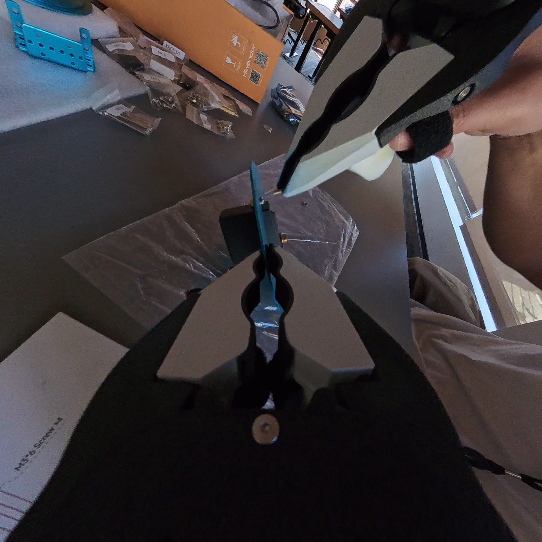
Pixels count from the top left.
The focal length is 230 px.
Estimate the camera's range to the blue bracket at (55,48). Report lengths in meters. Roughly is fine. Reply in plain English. That's 0.21 m.
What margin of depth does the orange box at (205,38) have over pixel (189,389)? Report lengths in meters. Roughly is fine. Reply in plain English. 0.28 m, approximately.
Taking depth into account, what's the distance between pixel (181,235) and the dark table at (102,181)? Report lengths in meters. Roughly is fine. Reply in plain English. Around 0.08 m.
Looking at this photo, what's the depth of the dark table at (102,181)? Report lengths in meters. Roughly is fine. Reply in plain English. Close to 0.19 m.
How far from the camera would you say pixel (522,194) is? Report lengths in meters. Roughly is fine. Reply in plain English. I'd estimate 0.20 m.
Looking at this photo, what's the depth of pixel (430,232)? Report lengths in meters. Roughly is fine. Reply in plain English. I'd say 2.43 m.
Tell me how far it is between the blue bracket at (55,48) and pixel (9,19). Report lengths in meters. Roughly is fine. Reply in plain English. They're about 0.05 m apart.
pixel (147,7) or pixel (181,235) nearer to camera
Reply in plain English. Pixel (181,235) is closer.
